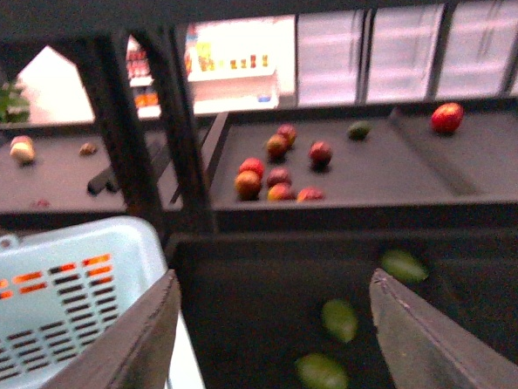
- fingertips to the basket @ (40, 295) along approach axis: 17.0 cm
- the basket up/down from approach axis (gripper frame): 17.9 cm down
- the basket horizontal side vs hand: left
